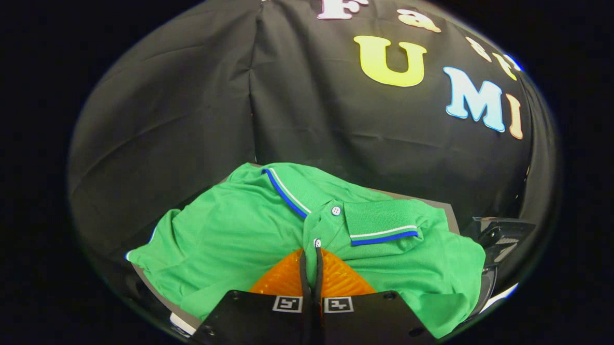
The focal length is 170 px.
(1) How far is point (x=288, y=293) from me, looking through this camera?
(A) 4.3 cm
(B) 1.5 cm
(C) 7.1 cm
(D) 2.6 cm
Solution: C
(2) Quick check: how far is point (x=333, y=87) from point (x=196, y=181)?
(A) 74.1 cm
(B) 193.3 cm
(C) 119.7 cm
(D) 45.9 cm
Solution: A
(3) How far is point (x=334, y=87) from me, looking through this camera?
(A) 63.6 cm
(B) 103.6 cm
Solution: A
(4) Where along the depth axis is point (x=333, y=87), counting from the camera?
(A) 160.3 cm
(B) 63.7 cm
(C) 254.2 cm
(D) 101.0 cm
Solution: B
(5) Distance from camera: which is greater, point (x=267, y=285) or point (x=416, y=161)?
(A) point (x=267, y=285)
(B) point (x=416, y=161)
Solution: B
